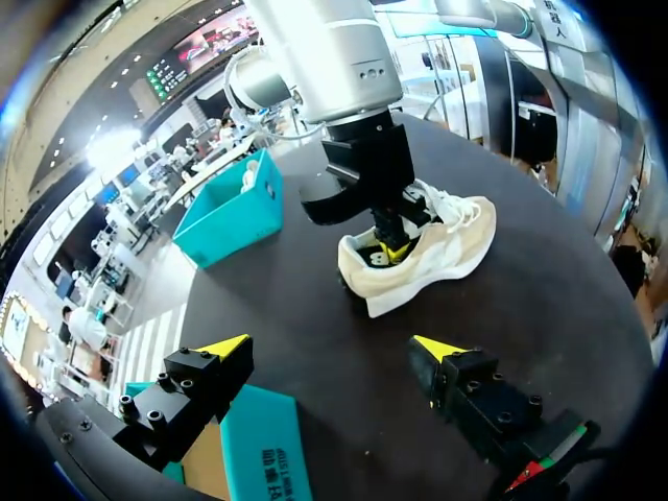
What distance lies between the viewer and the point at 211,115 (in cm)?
471.4

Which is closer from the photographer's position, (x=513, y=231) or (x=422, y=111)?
(x=513, y=231)

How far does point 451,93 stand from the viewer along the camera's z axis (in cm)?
150.5

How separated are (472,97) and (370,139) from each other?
217.6 centimetres

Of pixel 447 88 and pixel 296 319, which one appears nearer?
pixel 296 319

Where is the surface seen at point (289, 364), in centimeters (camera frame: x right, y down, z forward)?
(-6.6, 17.2, 31.4)

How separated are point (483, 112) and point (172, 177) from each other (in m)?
6.377

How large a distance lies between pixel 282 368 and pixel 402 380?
0.605ft

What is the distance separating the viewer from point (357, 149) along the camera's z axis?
0.165 meters

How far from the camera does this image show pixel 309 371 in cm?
29.7

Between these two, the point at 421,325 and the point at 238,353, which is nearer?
the point at 238,353

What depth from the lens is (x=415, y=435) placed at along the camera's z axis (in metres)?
0.186

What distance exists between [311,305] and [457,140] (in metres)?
0.659

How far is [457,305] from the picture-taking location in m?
0.277

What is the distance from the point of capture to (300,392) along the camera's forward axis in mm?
277

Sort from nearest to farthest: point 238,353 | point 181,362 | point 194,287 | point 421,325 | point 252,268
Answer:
point 181,362
point 238,353
point 421,325
point 252,268
point 194,287

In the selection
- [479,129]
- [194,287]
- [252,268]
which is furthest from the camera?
[479,129]

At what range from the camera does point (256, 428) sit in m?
0.172

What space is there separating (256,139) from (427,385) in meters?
2.771

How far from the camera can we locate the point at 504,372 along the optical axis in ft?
0.615

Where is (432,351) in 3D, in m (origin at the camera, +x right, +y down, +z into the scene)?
(0.043, 0.041, 0.082)

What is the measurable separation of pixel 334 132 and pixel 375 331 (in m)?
0.262

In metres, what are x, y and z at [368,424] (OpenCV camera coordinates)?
(0.047, 0.214, 0.218)
